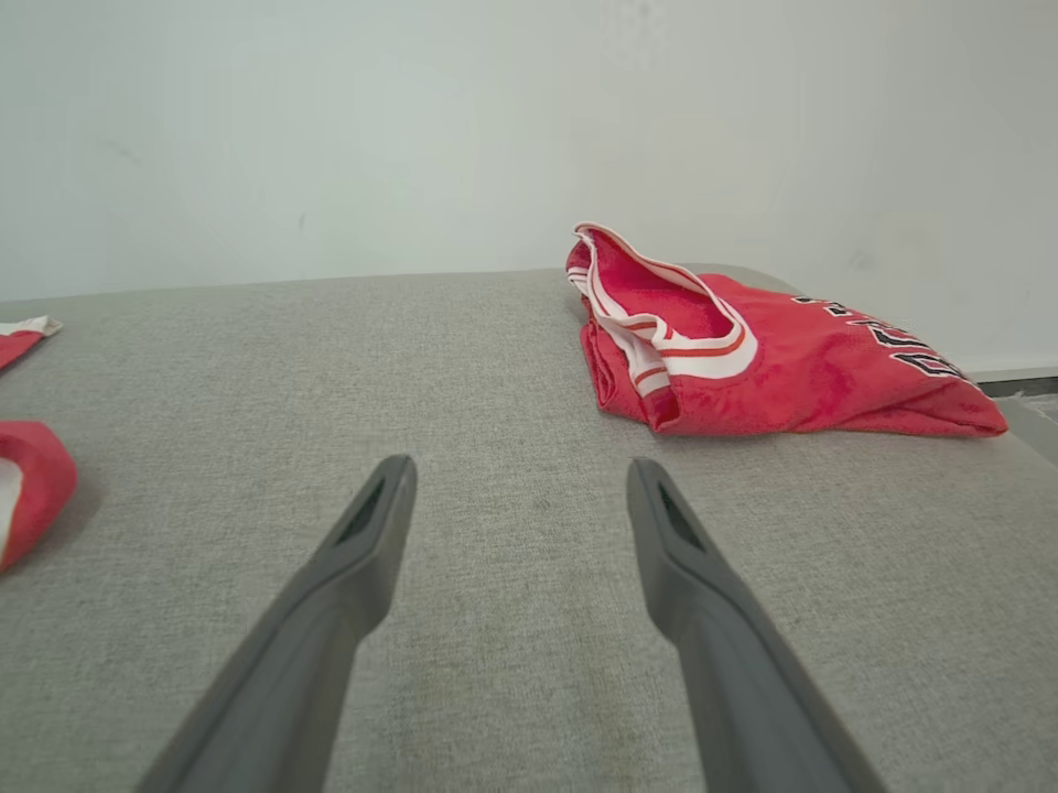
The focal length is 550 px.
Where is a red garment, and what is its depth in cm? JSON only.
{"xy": [722, 359], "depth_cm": 23.9}
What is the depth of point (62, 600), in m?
0.18
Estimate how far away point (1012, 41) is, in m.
0.59
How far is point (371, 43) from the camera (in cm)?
49.2
